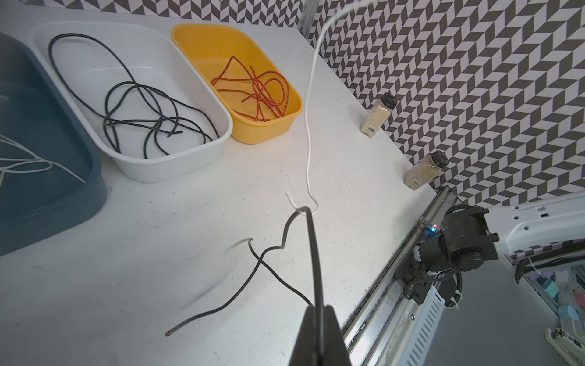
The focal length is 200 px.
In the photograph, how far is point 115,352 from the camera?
210mm

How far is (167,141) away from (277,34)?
56.6 centimetres

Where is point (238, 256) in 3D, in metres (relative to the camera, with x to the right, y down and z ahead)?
(-0.110, 0.081, 0.303)

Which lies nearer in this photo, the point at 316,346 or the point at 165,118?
the point at 316,346

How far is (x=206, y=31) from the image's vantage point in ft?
1.416

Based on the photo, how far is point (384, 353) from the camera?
1.080 ft

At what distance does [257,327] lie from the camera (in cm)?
26.8

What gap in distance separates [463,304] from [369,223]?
0.901 ft

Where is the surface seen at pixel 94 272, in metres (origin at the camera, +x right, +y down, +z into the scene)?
(-0.250, 0.078, 0.232)

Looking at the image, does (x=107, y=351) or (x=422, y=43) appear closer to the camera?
(x=107, y=351)

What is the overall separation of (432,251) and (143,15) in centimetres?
80.0

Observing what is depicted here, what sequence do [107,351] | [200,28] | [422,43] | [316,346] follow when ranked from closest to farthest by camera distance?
1. [316,346]
2. [107,351]
3. [200,28]
4. [422,43]

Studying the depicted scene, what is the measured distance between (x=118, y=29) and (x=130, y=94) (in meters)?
0.096

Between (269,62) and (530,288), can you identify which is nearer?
(269,62)

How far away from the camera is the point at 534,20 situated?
41.4 centimetres

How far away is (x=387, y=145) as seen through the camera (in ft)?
2.161

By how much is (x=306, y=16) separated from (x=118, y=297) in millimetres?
877

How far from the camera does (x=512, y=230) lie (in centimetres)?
31.8

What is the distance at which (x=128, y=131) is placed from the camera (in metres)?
0.317

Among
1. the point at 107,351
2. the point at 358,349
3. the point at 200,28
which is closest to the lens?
the point at 107,351

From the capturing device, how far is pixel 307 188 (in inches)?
16.75

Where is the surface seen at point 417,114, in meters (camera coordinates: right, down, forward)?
(0.318, -0.239, 0.621)

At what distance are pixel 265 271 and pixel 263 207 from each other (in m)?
0.104
